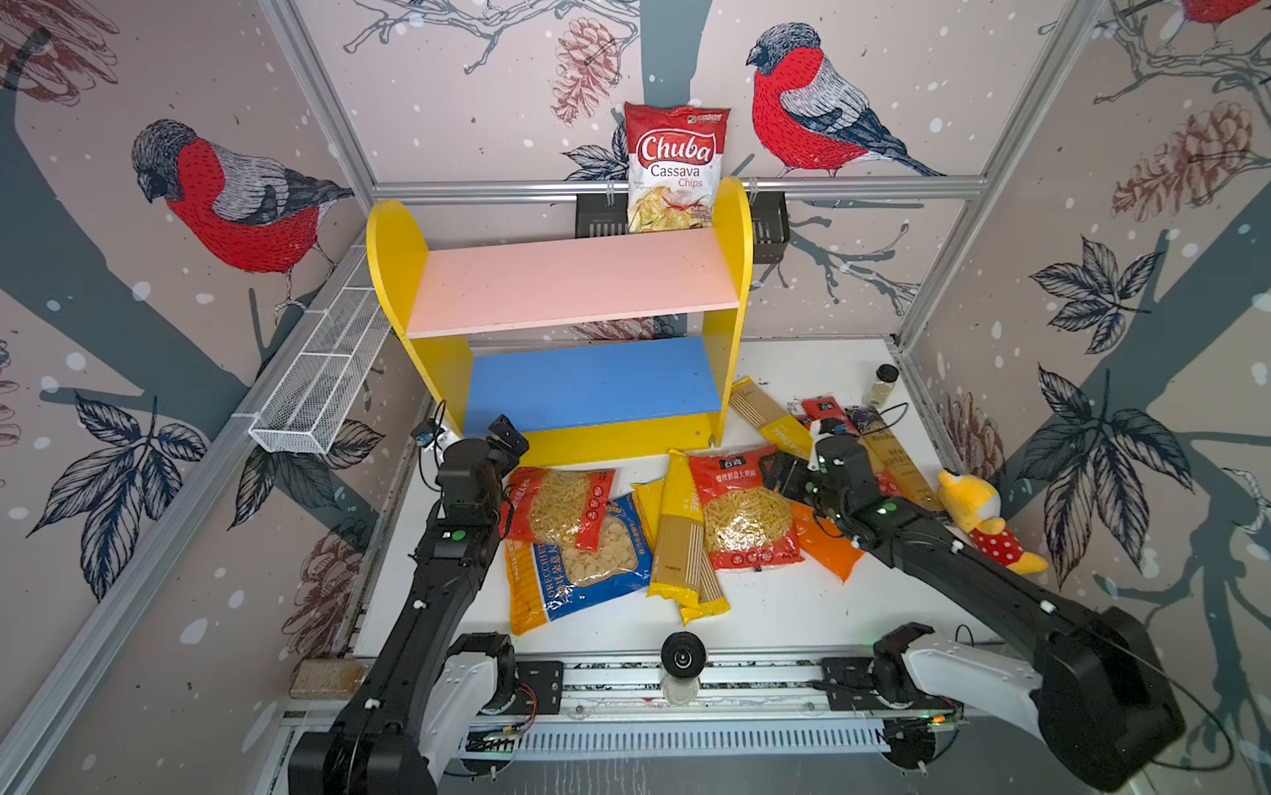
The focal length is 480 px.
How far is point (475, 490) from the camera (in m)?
0.61
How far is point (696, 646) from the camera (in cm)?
68.1
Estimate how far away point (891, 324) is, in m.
1.24
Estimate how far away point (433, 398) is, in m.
0.80
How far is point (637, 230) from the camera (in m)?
0.91
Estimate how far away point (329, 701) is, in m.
0.74
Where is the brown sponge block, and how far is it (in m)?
(330, 678), 0.719 m
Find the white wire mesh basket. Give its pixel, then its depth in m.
(302, 410), 0.712 m
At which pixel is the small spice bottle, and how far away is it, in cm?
(880, 389), 104.9 cm
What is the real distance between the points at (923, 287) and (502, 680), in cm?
117.9
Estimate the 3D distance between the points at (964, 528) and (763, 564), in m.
0.38
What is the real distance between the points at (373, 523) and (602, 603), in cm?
50.5
